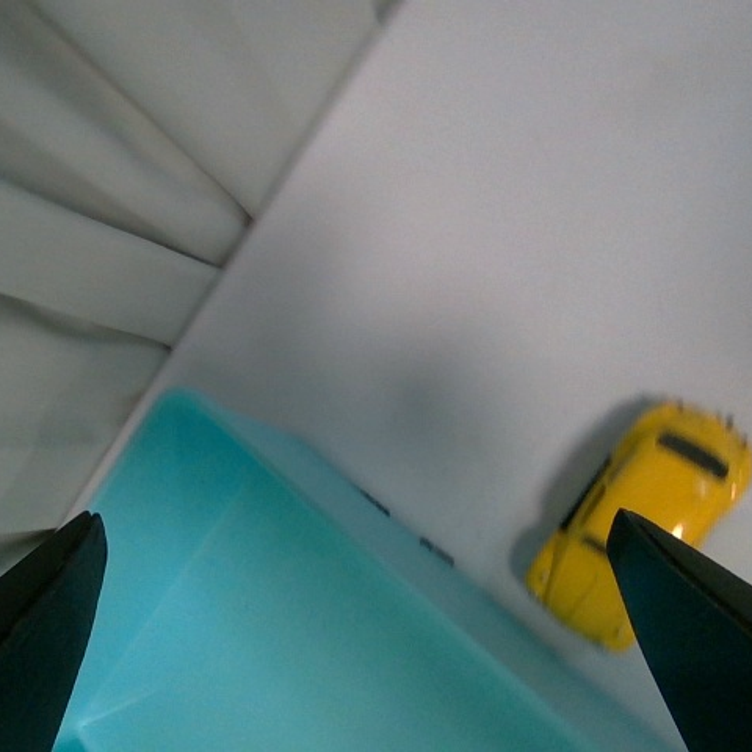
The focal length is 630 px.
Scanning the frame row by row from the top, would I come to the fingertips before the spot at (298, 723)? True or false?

True.

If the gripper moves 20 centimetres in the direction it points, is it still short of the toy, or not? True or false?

false

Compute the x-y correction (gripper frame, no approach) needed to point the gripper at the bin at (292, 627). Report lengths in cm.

I'd say 0.8 centimetres to the left and 20.0 centimetres down.

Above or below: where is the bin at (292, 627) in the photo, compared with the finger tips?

The bin at (292, 627) appears below the finger tips in the photo.

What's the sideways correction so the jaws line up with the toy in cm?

I'd say 13.4 centimetres to the right.

